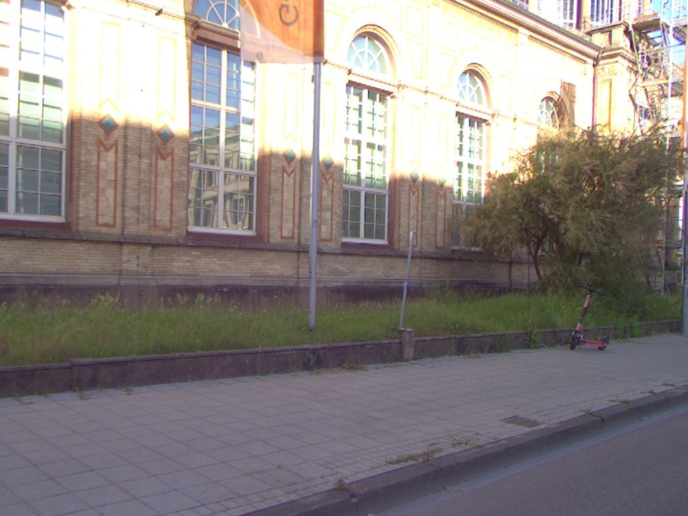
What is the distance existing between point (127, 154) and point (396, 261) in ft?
28.9

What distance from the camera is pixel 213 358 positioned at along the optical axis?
26.6 ft

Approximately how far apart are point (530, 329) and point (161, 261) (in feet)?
24.3

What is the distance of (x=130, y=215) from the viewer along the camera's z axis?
13.6 m

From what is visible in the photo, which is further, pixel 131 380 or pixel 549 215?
pixel 549 215

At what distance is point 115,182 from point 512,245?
42.3 feet

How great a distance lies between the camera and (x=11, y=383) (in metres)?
6.34

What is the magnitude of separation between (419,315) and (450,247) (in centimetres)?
1030

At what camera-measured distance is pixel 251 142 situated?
16697 mm

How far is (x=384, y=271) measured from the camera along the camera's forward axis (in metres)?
19.4

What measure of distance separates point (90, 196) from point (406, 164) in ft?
32.4

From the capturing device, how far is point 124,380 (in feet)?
23.7

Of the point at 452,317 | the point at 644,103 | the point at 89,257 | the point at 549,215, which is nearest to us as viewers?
the point at 452,317

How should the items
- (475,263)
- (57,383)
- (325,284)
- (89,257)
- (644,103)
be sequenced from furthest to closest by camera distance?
(644,103)
(475,263)
(325,284)
(89,257)
(57,383)

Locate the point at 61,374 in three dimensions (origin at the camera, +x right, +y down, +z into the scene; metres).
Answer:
(-2.89, 1.15, 6.70)

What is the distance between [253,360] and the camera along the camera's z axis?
856cm

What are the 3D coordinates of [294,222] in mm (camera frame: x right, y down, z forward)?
(-1231, -828, 16865)

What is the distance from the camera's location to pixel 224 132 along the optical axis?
624 inches

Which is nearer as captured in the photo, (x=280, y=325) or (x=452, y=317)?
(x=280, y=325)

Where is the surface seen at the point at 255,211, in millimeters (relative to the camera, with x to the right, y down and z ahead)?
(-2171, -1080, 16519)

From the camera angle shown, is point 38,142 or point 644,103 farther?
point 644,103

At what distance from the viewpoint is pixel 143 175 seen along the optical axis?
13.8 meters

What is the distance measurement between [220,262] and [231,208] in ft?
4.65
